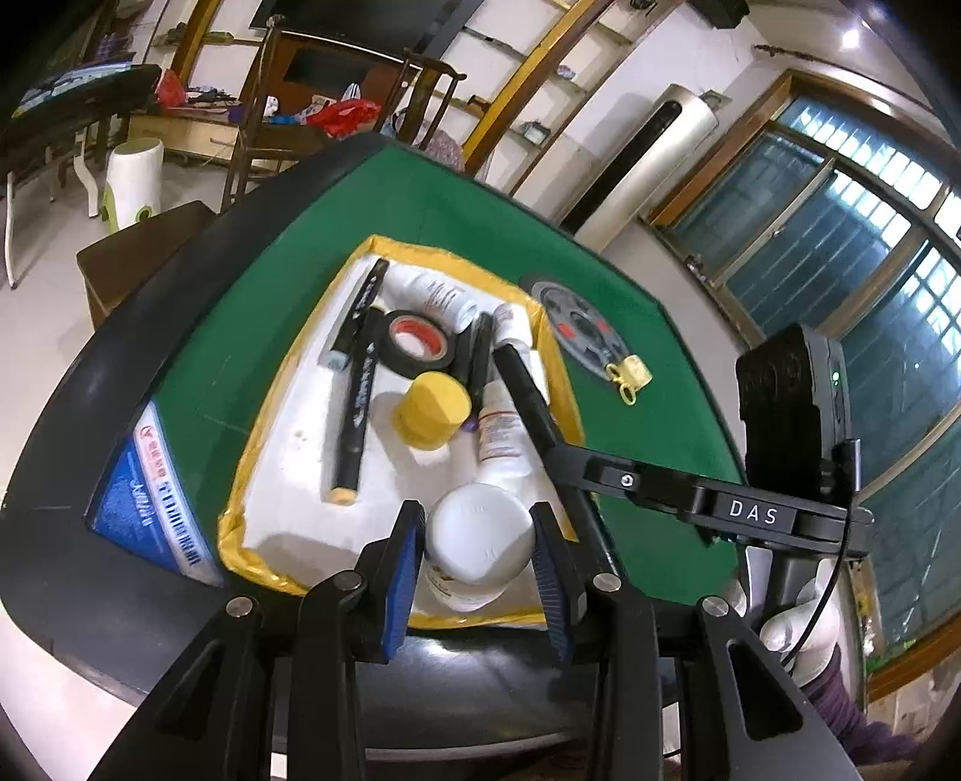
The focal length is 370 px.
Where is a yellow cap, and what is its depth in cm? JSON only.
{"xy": [433, 409], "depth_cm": 21.5}
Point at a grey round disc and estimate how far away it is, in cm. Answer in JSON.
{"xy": [580, 328], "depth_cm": 48.9}
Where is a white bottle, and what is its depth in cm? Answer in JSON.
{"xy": [478, 538], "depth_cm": 10.3}
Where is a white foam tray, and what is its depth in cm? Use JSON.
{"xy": [259, 433], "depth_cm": 14.5}
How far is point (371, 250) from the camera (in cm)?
29.9
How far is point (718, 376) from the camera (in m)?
1.321
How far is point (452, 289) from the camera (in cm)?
28.0
